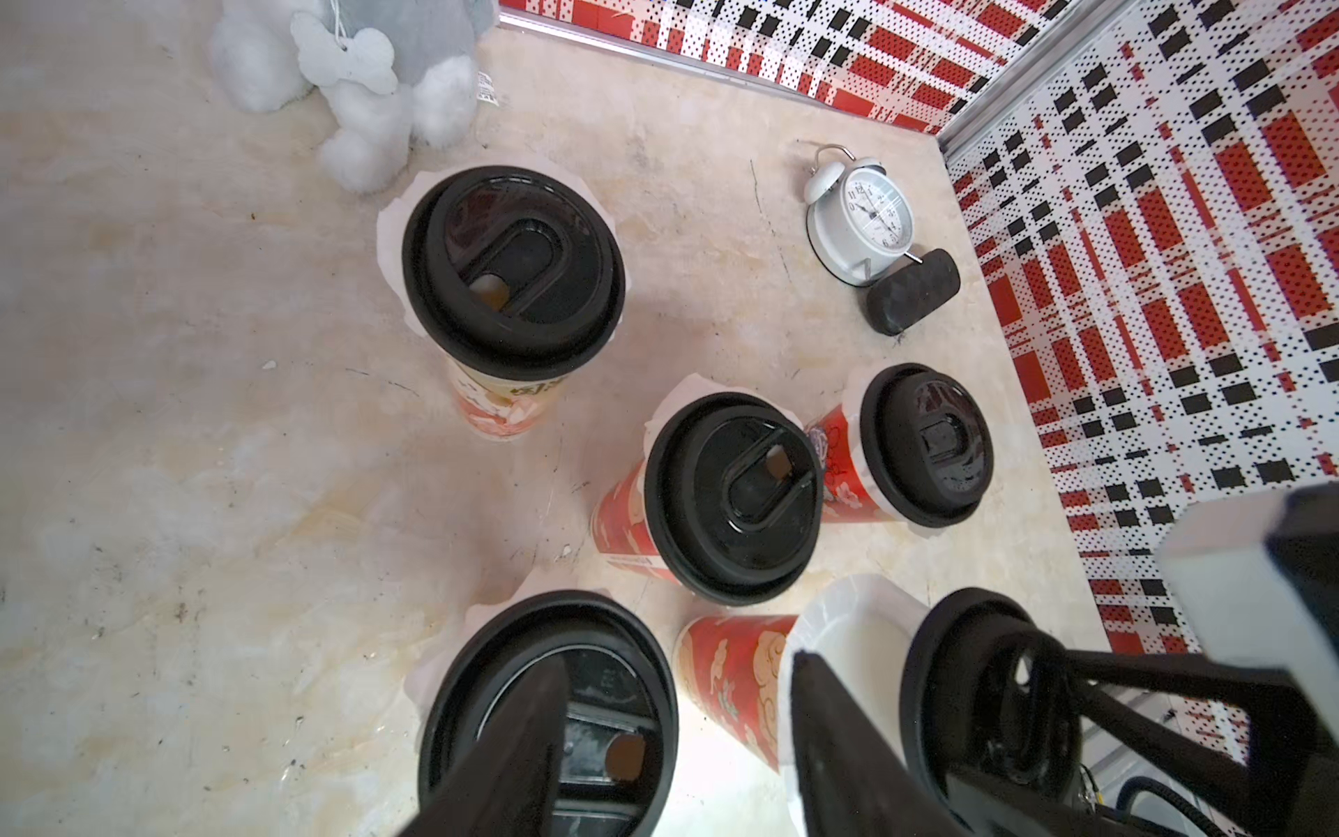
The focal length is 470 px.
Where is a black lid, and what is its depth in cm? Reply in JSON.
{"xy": [513, 263], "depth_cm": 18.8}
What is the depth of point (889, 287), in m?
0.519
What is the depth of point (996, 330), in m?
0.638
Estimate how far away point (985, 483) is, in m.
0.261
